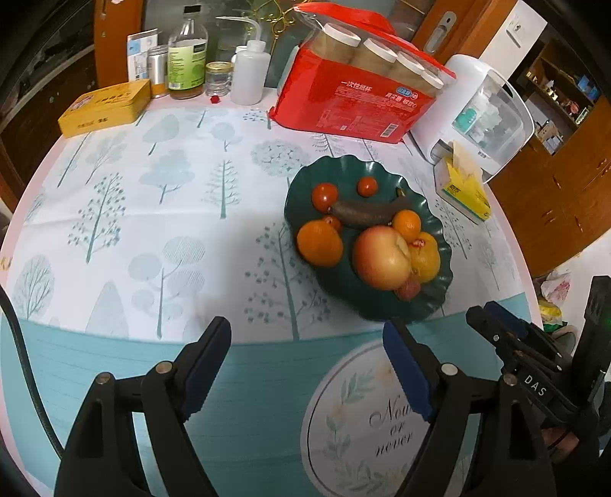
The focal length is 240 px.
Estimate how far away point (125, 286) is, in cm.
17.8
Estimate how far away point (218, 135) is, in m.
0.300
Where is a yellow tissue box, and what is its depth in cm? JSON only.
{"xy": [463, 192], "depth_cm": 36.6}
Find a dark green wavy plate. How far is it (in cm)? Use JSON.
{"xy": [340, 282], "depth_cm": 23.6}
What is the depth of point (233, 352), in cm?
18.8
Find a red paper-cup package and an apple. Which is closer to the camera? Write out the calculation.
Red paper-cup package: pixel (359, 82), depth ≈ 26.4 cm
Apple: pixel (380, 252), depth ≈ 20.8 cm
Depths: 20.8 < 26.4
Closer to the camera: apple
